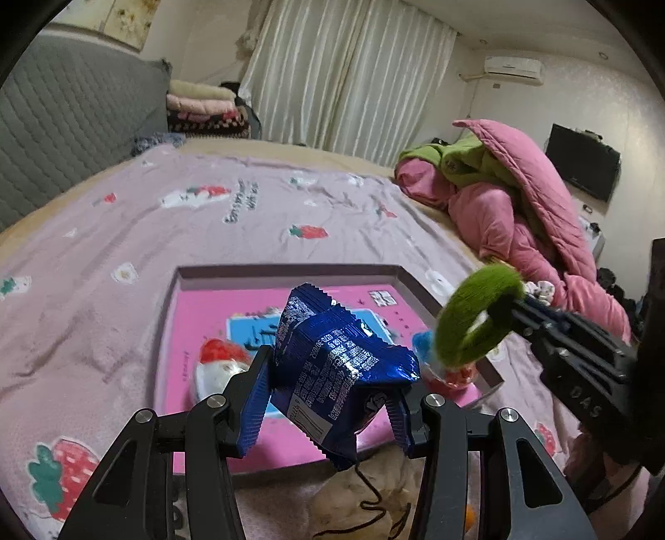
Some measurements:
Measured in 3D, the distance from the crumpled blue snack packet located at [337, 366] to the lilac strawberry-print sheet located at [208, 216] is 0.43 m.
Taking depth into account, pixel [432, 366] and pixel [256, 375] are 0.17 m apart.
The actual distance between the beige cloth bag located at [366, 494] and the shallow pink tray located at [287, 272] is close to 0.26 m.
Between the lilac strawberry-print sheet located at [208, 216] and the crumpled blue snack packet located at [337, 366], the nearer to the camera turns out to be the crumpled blue snack packet.
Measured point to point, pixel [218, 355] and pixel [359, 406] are 0.11 m apart.
